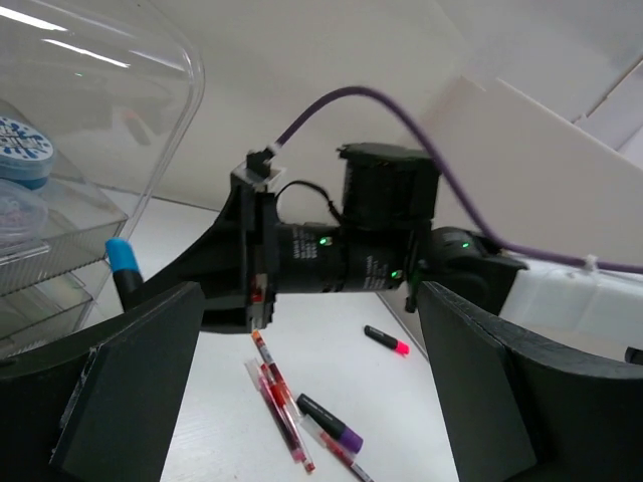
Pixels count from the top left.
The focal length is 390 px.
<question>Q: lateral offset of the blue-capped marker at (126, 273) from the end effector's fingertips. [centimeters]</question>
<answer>13.4 centimeters to the left</answer>
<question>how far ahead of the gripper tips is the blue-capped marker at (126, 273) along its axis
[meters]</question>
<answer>0.078 meters</answer>
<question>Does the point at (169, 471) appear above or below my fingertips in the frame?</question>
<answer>below</answer>
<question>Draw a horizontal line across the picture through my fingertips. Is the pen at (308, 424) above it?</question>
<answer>no</answer>
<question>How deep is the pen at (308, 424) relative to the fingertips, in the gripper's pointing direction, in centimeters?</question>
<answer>5.9 centimeters</answer>
